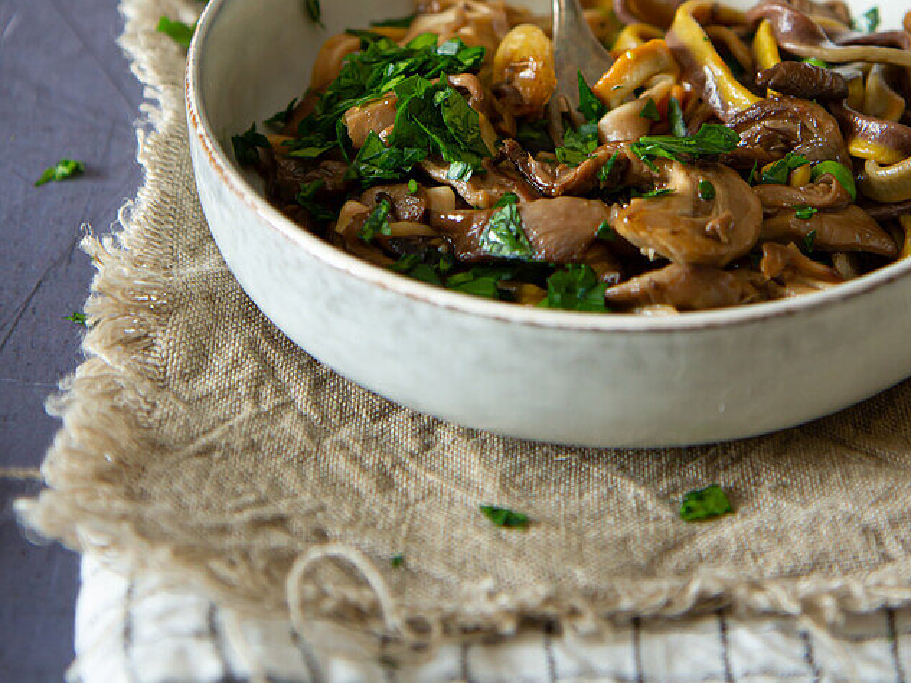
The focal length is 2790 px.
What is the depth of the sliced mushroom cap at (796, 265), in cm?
69.1
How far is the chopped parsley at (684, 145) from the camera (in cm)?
70.9
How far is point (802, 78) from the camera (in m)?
0.74
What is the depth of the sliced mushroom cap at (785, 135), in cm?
72.2
